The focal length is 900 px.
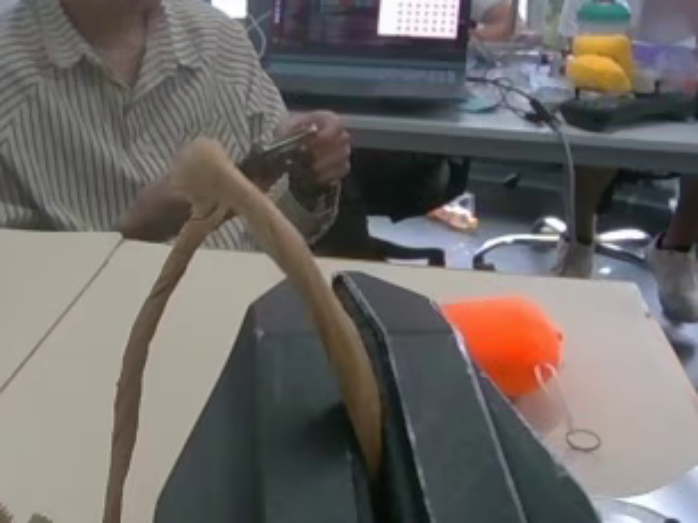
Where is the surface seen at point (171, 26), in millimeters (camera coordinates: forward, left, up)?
(975, 196, 262)

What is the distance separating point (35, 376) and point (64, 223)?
37.7 cm

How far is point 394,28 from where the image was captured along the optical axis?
1.422 meters

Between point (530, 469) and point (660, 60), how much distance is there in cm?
145.4

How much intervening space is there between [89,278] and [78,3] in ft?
1.162

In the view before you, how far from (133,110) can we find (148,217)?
0.381ft

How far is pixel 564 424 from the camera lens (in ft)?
1.806

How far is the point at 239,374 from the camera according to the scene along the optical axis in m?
0.074

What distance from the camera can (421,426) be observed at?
6.8 centimetres

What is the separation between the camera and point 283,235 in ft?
0.255

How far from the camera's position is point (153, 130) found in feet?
3.141

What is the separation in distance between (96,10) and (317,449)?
0.926 metres

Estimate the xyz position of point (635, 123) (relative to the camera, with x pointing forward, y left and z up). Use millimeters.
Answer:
(1290, -389, 191)

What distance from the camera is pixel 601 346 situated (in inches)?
25.51

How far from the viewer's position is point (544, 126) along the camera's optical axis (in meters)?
1.271

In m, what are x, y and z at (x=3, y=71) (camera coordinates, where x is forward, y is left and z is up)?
(0.880, 0.353, 0.195)

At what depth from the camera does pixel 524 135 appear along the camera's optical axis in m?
1.239
